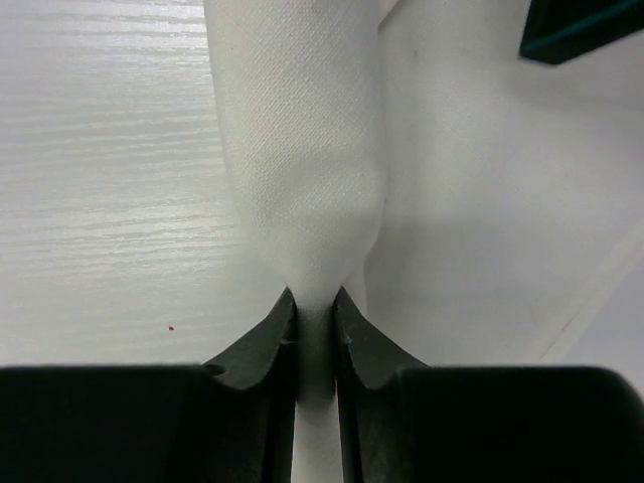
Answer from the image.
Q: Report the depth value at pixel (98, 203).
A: 145 mm
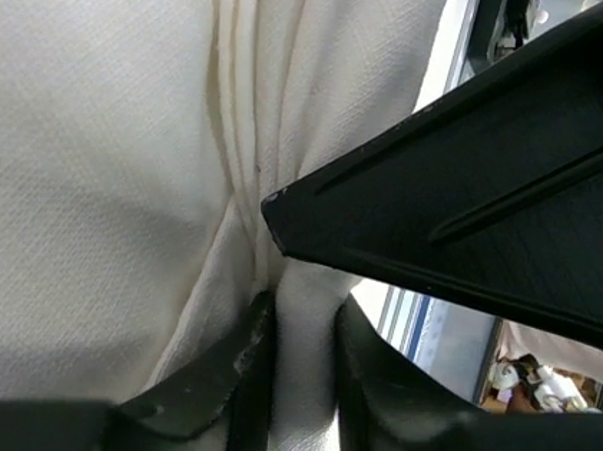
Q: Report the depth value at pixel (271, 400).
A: 131 mm
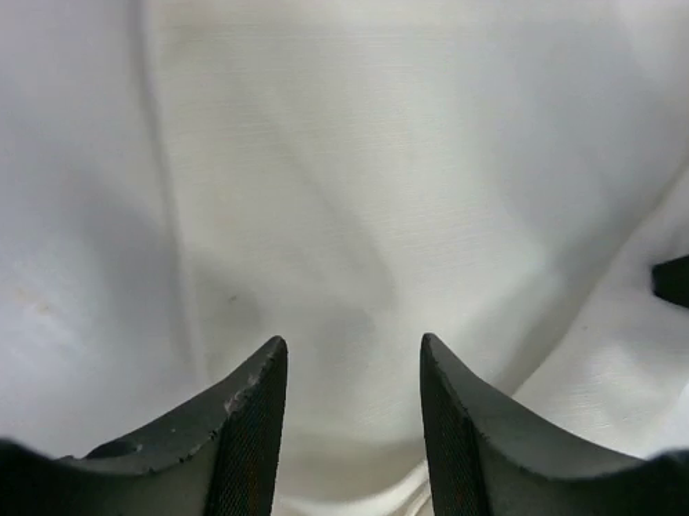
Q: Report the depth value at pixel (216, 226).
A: 145 mm
